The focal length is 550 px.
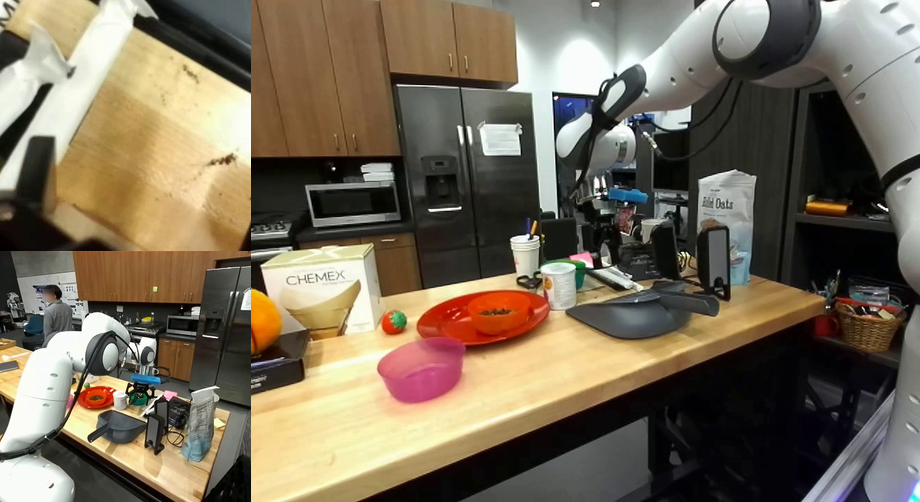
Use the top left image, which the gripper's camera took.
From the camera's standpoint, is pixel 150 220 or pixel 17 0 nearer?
pixel 17 0

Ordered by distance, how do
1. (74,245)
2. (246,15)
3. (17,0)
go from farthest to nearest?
(246,15)
(17,0)
(74,245)

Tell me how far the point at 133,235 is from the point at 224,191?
1.72 inches

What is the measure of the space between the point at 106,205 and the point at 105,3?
87mm

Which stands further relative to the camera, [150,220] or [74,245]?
[150,220]

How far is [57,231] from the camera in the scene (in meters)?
0.108

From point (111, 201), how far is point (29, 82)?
0.073 meters

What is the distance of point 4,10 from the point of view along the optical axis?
195 mm

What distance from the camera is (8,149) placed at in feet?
0.627

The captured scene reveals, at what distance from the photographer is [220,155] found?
0.774 feet

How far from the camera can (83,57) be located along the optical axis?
7.23 inches

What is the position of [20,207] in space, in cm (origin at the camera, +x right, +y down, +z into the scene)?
(-2.2, 1.8, 11.7)

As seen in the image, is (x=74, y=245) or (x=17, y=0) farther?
(x=17, y=0)

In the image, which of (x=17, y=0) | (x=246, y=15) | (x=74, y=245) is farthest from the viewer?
(x=246, y=15)

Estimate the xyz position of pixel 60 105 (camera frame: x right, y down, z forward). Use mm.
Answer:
(-22, -7, 184)

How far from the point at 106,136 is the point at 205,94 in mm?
45

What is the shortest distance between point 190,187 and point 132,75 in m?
0.055

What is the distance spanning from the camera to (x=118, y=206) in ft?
0.755

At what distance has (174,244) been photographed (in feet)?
0.782

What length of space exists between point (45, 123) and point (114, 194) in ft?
0.190

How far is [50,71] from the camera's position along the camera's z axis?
0.575ft

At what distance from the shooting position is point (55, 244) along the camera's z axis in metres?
0.099

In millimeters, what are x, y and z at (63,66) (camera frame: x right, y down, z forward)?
(-20, -19, 172)
